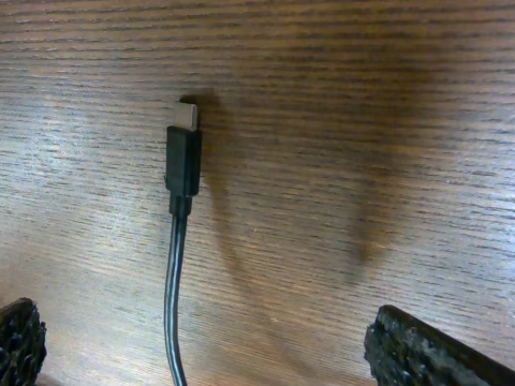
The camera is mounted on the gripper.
how much further does the gripper need to advance to be level with the charger at column 172, row 290
[cm] Answer in a sentence. To be level with the charger at column 172, row 290, the gripper must still advance 1.7 cm.
Sideways adjustment for the charger at column 172, row 290? [cm] Answer in a sentence. Relative to the jaws, the side-to-side position of the charger at column 172, row 290 is 1.2 cm to the left.
